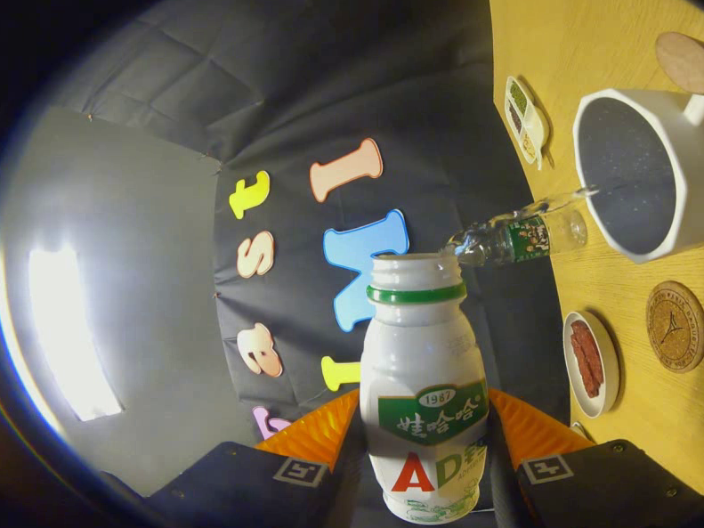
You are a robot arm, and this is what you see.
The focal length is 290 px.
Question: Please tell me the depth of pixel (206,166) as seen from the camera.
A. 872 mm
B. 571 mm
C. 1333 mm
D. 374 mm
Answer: C

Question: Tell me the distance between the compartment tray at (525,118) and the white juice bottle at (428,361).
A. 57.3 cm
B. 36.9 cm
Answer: A

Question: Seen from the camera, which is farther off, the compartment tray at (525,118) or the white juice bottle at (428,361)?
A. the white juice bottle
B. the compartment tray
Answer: B

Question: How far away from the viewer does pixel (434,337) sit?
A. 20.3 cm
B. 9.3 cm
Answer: B

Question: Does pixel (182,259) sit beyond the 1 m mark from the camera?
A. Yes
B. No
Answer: A

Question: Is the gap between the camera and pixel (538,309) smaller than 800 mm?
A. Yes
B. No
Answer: A

